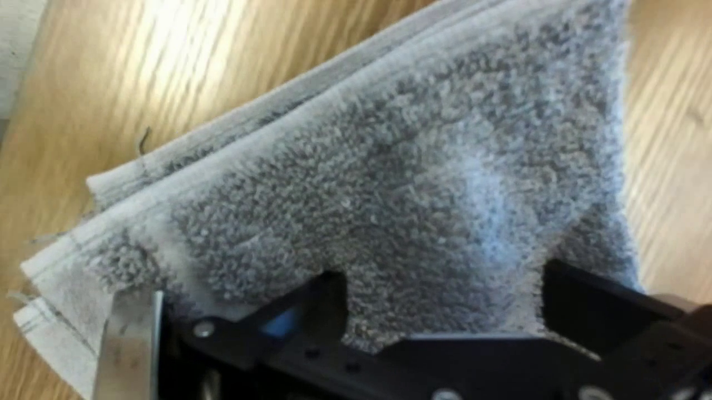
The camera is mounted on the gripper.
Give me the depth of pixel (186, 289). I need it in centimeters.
12.6 centimeters, roughly.
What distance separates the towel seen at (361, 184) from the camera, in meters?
Maybe 0.128 meters.
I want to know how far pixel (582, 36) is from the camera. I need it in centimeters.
It's about 11.9 centimeters away.
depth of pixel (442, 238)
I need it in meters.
Somewhere near 0.132 meters.
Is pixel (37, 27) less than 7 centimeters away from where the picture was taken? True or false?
false
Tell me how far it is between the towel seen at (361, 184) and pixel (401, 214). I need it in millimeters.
Close to 16 millimeters.
